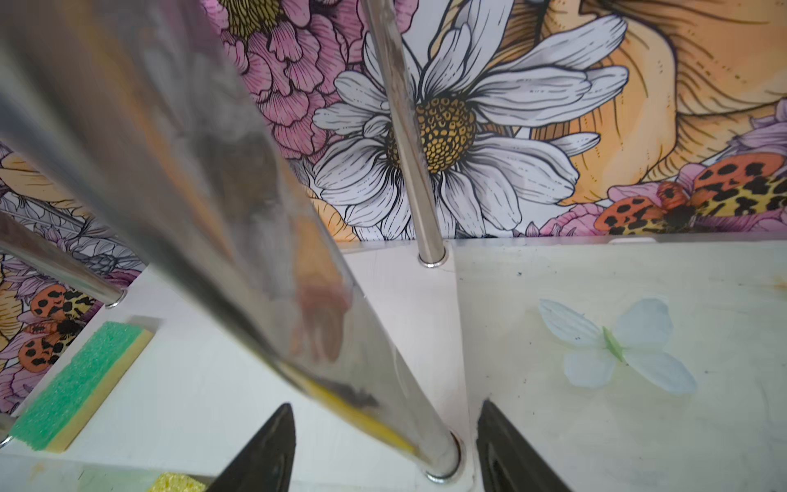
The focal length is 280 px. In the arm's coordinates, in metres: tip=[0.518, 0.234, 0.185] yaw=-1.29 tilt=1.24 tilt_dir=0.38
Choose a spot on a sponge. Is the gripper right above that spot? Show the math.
Sponge: at (67, 404)
Going straight down, the gripper lands at: (431, 469)
Offset right in the image ≈ -0.351 m
Offset up in the image ≈ 0.066 m
Image right, in the arm's axes = (cos(yaw), sin(yaw)) = (cos(-1.29), sin(-1.29)) = (0.277, -0.961)
Image up, in the arm's axes = (-sin(yaw), cos(yaw)) = (0.961, 0.277)
Move = offset right · image right + offset up · image up = -0.351 · (0.277, -0.961) + 0.066 · (0.961, 0.277) = (-0.034, 0.356) m
Goal = tip + move = (0.518, 0.234) + (-0.034, 0.356) = (0.484, 0.590) m
Length of the move = √((-0.034)² + 0.356²) = 0.358 m
Lined up (within 0.02 m)? 0.358 ≥ 0.02, so no
